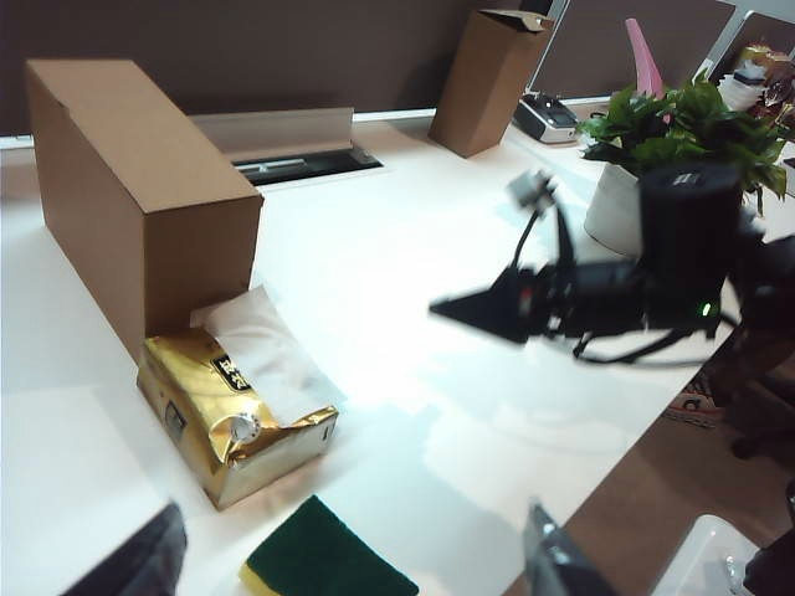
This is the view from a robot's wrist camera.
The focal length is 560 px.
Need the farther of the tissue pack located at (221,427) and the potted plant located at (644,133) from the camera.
potted plant
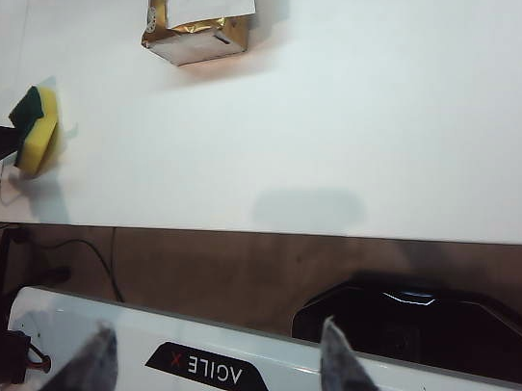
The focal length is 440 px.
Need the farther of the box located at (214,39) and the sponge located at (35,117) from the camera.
sponge
